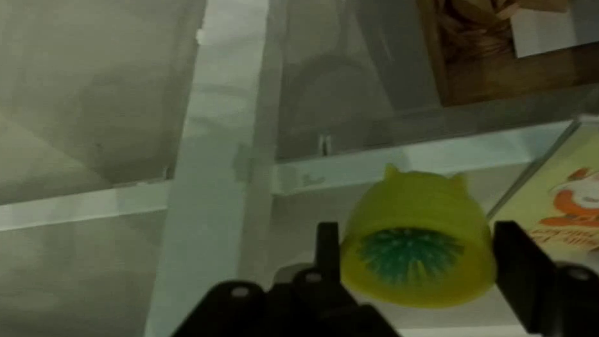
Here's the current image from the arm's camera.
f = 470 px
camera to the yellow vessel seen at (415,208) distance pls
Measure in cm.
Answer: 15.4
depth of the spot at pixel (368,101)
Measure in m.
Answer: 0.634
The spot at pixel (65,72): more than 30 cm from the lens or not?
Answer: Yes.
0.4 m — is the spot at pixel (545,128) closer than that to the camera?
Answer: Yes.
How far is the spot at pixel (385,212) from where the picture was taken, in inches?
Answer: 6.2
